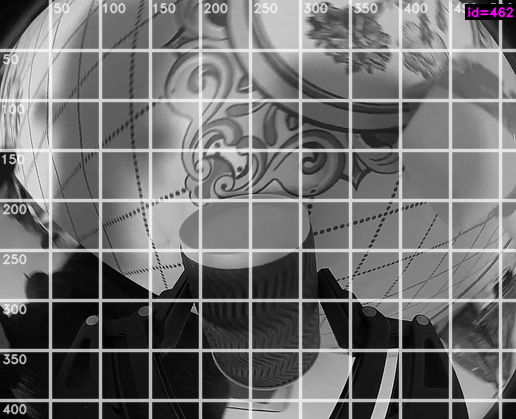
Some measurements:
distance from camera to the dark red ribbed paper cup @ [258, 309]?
7.8cm.
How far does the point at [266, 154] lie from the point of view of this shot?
9.7cm.
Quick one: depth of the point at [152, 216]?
12.8cm.
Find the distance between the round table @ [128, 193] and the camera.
11.9cm.
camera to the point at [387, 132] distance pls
8.1cm.
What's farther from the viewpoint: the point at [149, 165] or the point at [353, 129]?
The point at [149, 165].
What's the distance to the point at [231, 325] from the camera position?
8.2cm.
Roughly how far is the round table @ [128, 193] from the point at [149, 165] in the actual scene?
3.1cm.
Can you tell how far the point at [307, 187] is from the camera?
10.5cm.
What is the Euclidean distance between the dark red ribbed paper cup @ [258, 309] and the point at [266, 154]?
7.4cm.
